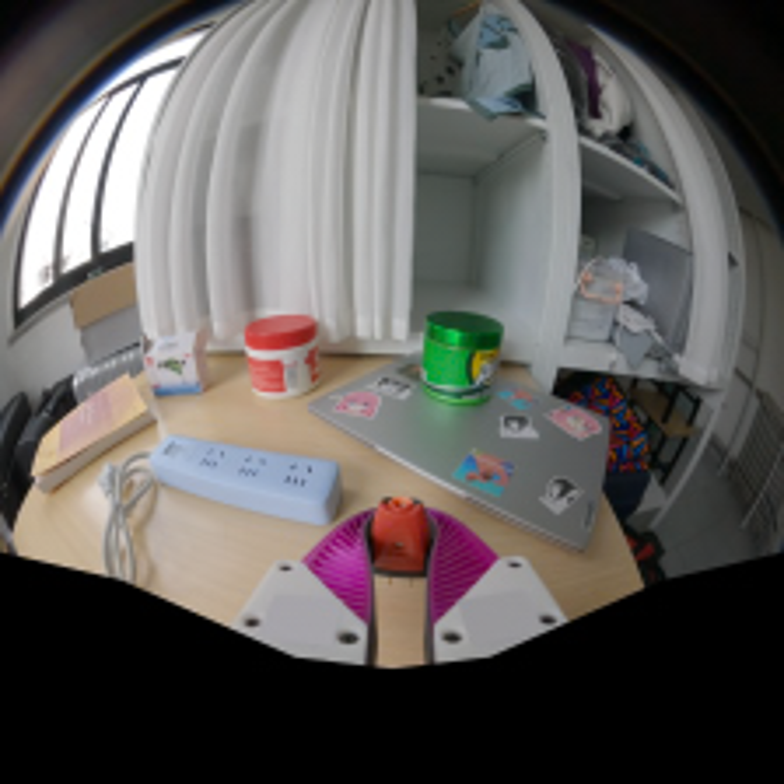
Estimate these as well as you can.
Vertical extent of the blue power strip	3.3 centimetres
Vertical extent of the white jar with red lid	8.9 centimetres
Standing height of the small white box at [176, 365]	7.7 centimetres
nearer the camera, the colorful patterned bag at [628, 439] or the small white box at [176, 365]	The small white box
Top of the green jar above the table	10.1 centimetres
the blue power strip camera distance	20.8 centimetres
